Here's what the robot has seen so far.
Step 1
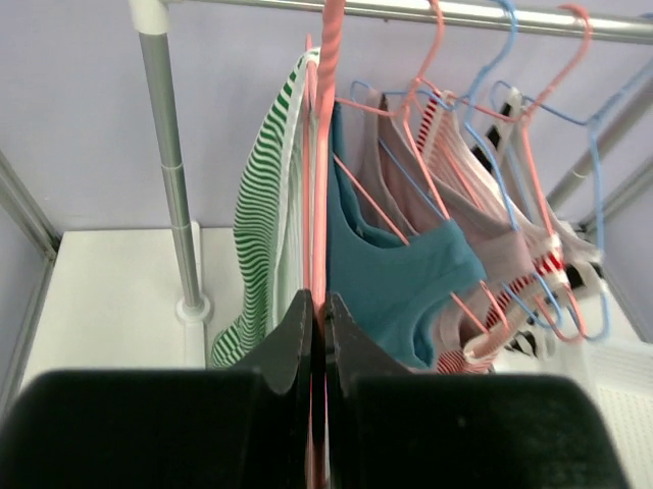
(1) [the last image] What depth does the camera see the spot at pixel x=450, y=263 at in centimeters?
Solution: 36.4 cm.
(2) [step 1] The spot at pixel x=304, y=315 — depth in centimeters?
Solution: 11.4 cm.
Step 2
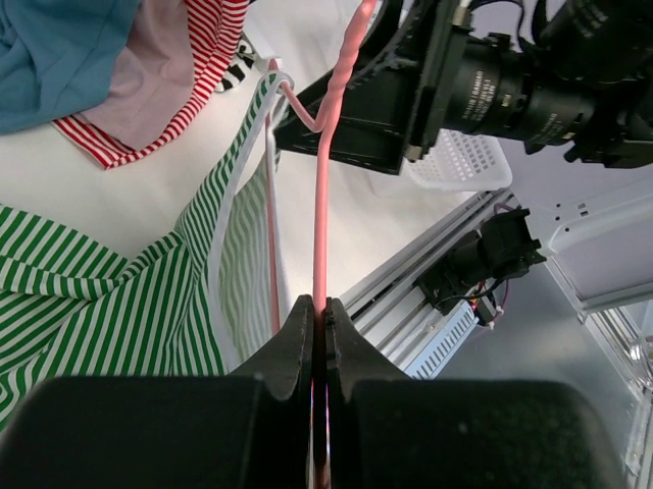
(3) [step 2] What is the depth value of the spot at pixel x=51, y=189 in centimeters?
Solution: 38.2 cm.
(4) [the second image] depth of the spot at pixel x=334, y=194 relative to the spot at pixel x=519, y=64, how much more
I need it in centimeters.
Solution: 33.5 cm.
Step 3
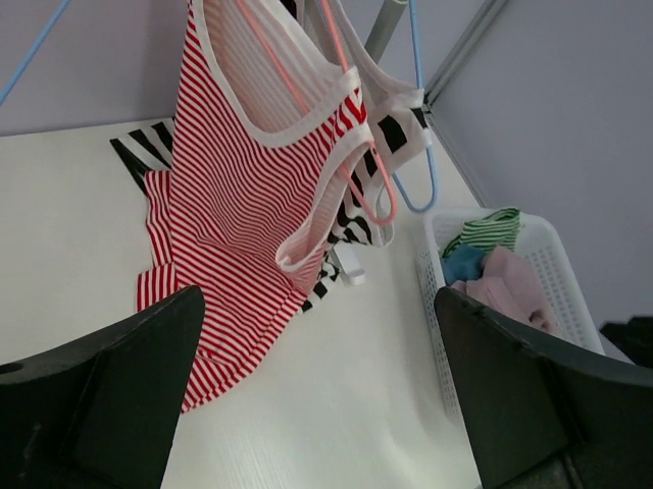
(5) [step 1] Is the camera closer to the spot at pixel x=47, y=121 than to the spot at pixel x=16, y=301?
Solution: Yes.
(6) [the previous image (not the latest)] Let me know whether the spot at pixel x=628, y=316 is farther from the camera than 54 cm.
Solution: Yes.
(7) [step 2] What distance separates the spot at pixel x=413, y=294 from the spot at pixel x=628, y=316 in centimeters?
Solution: 68.4 cm.
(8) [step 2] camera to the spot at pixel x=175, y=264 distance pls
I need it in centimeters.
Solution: 38.0 cm.
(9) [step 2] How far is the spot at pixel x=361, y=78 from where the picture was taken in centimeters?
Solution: 22.5 cm.
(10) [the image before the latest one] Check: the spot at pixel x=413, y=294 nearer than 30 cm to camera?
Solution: No.
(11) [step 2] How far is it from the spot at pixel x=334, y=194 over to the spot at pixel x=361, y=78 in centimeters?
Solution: 35.6 cm.
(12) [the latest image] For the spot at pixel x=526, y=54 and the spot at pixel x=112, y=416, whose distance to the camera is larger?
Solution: The spot at pixel x=526, y=54.
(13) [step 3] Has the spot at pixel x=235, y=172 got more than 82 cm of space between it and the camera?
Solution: No.
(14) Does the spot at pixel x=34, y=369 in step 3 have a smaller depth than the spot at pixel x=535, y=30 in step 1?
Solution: Yes.
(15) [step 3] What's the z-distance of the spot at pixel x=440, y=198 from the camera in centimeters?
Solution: 77.9 cm.
